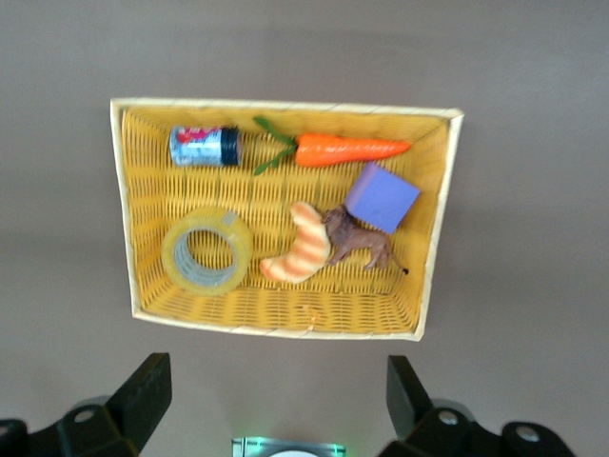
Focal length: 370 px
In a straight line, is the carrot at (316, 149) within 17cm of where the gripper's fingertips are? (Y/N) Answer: N.
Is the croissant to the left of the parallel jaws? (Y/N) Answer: N.
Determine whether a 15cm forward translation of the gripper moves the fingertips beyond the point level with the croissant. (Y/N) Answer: N.
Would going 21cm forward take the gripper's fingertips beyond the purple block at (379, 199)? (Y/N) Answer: N.
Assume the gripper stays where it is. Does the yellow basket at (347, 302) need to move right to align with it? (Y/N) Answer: N.
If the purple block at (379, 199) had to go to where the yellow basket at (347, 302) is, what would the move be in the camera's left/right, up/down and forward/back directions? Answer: Left by 2.7cm, down by 13.6cm, forward by 8.4cm.
